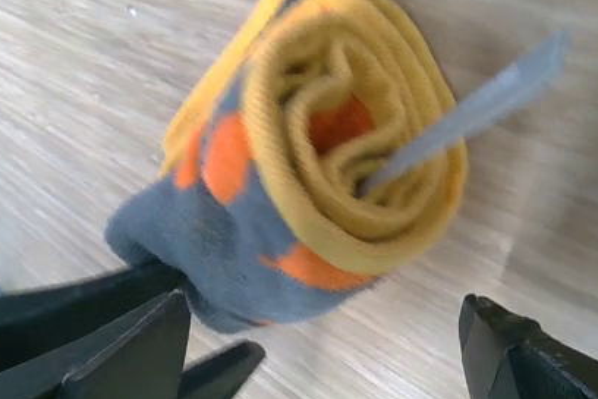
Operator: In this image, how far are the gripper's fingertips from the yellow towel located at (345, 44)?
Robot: 6.8 cm
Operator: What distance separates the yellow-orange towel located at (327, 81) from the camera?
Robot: 14.0 cm
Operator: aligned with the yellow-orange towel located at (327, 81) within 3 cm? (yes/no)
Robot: no
